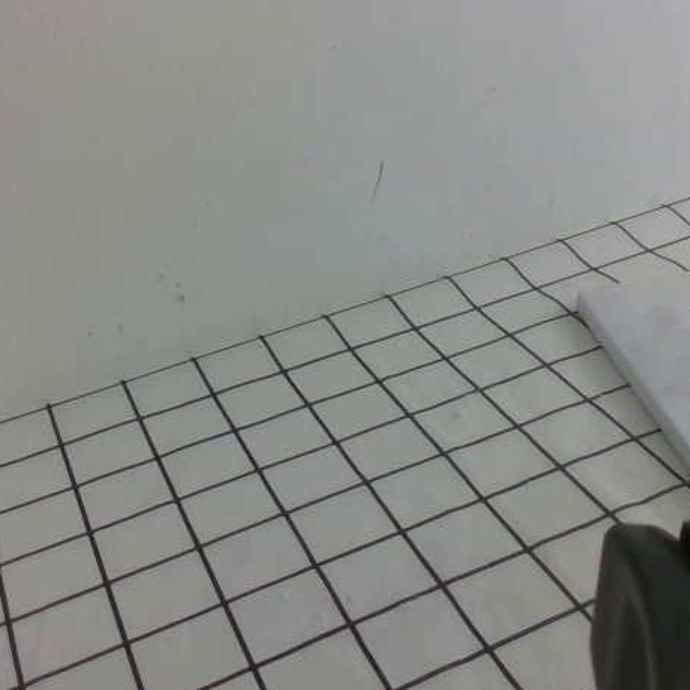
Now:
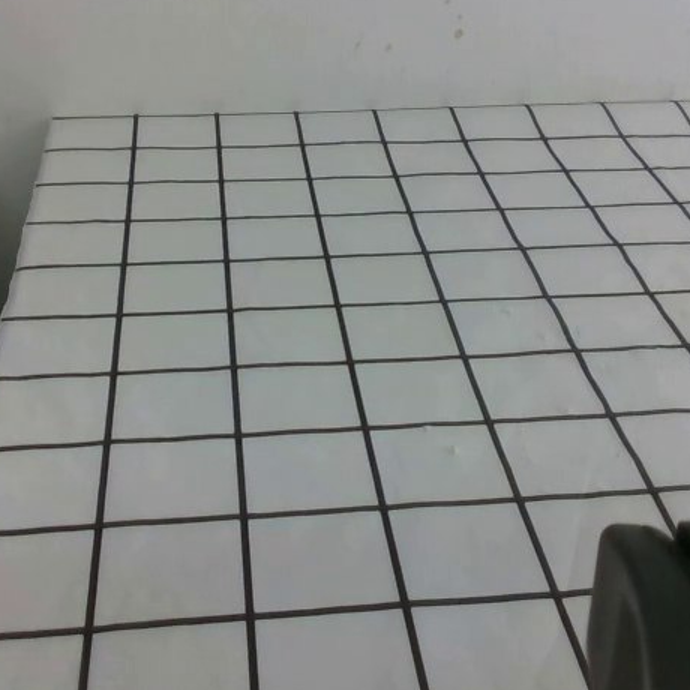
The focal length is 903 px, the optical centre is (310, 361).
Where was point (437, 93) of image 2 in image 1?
[178, 350]
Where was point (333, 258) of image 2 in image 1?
[114, 579]
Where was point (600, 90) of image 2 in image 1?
[321, 305]
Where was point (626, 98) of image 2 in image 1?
[348, 304]
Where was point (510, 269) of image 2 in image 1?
[280, 538]
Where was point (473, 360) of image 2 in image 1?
[265, 663]
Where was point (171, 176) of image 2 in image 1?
out of view
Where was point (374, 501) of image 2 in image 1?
out of view
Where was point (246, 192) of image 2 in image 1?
[15, 523]
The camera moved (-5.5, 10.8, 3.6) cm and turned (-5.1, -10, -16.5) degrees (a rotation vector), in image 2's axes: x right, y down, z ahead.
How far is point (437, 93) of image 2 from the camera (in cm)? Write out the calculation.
In image 1: (178, 350)
Lens distortion: small
Corrected for the turn = (178, 350) rotated by (5.1, 10, 16.5) degrees = (354, 256)
Shift in y = 256 - 93 = 163 px
Pixels from centre = 256 - 361 = -105 px
Depth = (focal length * move down - pixels from centre * move ahead) / shift = (903 * 10.8 - (-105) * 3.6) / 163 = (9752.4 - (-378)) / 163 = 10130.4 / 163 = 62.1 cm
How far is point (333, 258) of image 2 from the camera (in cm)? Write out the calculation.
In image 1: (114, 579)
Lens distortion: small
Corrected for the turn = (114, 579) rotated by (5.1, 10, 16.5) degrees = (234, 452)
Shift in y = 452 - 258 = 194 px
Pixels from centre = 452 - 361 = 91 px
Depth = (focal length * move down - pixels from centre * move ahead) / shift = (903 * 10.8 - 91 * 3.6) / 194 = (9752.4 - 327.6) / 194 = 9424.8 / 194 = 48.6 cm
